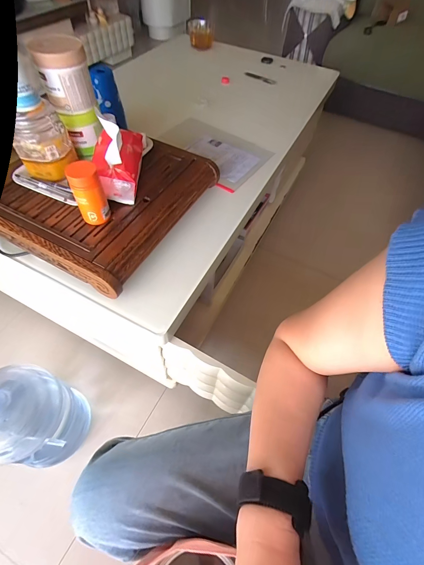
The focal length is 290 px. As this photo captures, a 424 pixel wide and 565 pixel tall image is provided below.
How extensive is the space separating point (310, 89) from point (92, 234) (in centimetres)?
119.9

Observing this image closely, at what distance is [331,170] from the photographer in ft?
4.98

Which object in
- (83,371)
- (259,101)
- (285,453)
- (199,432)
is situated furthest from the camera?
(259,101)

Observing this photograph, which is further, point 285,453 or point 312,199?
point 312,199

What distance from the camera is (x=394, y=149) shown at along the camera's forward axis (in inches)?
60.37

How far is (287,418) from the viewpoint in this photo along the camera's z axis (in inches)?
11.08

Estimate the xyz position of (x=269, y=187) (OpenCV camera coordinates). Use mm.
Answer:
(238, -390, 1175)

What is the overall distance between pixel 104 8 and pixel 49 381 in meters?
2.18

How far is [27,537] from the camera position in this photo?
26.55 inches

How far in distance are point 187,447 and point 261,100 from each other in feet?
4.36

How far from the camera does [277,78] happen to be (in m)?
1.21

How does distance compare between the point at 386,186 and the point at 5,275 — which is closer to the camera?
the point at 5,275

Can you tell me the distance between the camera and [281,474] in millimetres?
246

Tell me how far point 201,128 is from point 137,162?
36.0 centimetres

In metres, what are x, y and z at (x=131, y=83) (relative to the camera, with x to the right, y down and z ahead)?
(-0.359, -0.892, 1.277)

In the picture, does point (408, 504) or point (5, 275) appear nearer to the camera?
point (408, 504)

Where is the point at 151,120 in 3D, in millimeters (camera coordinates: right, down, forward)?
(-309, -825, 1453)

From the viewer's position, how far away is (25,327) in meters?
0.94

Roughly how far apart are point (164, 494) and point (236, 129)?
1449mm

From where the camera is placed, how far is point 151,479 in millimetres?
385

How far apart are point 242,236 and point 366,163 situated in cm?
97.6

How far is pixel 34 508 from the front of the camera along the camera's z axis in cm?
70.5

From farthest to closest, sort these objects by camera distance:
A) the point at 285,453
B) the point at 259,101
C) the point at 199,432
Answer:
the point at 259,101 → the point at 199,432 → the point at 285,453
